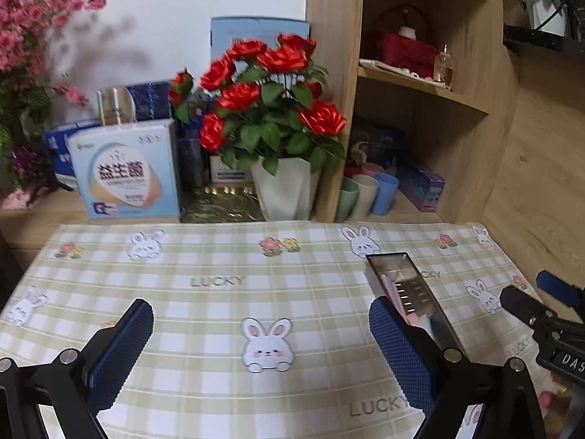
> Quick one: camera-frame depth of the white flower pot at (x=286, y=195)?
About 57.4 cm from the camera.
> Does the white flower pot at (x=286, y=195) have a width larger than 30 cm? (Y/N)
N.
